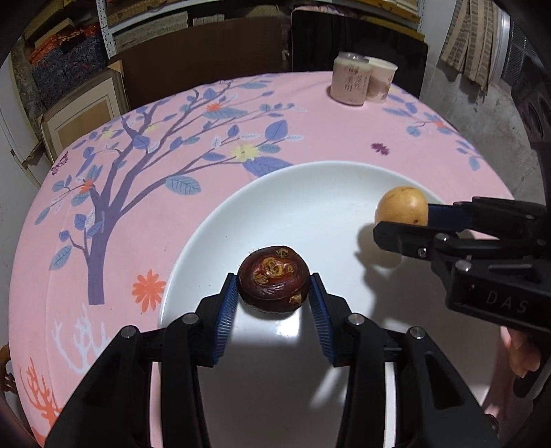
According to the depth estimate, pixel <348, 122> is 27.2 cm from the camera.
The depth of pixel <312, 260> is 15.1 cm.
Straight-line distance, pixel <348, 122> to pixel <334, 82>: 9.6 cm.
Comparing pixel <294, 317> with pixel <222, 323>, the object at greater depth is pixel <294, 317>.
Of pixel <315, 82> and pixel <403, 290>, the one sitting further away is pixel <315, 82>.
